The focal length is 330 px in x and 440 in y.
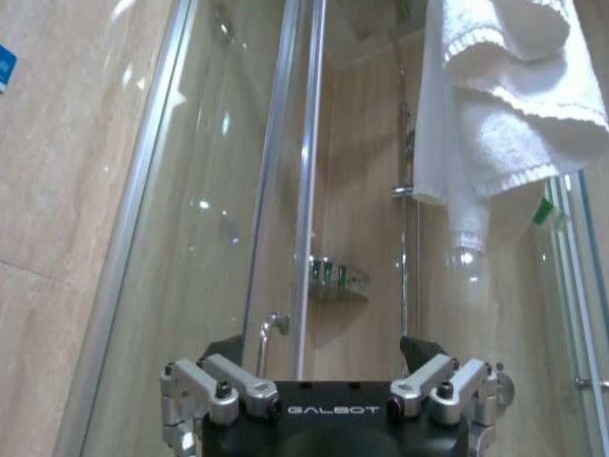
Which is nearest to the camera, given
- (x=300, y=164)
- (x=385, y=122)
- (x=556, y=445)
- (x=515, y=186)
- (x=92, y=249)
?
(x=515, y=186)

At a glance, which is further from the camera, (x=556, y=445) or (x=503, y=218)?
(x=556, y=445)

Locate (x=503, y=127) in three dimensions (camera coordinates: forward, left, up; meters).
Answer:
(0.424, -0.257, 0.098)

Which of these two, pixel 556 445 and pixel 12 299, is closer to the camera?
pixel 12 299

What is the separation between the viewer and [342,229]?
1446mm

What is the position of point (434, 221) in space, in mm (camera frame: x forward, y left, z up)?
(1226, -487, 20)

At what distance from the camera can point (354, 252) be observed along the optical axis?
137.8cm

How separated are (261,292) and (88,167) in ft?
1.507

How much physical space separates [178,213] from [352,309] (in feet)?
2.450

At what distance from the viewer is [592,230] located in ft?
2.084

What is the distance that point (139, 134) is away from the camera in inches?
30.46

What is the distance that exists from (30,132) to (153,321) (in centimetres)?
35.3

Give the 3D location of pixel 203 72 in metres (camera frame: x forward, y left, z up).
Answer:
(0.931, 0.281, 0.328)

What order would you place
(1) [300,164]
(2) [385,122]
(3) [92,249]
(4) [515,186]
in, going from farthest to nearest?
(2) [385,122] → (3) [92,249] → (1) [300,164] → (4) [515,186]

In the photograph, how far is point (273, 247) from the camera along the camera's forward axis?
0.495m

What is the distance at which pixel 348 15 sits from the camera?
1.194m

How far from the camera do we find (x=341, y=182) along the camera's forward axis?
5.002 ft

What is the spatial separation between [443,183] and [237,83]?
70.8cm

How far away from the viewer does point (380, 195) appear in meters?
1.388

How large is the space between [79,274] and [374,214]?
3.414 ft

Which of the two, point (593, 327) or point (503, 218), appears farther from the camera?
point (593, 327)

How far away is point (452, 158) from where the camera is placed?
47.8cm

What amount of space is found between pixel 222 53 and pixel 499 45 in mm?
799
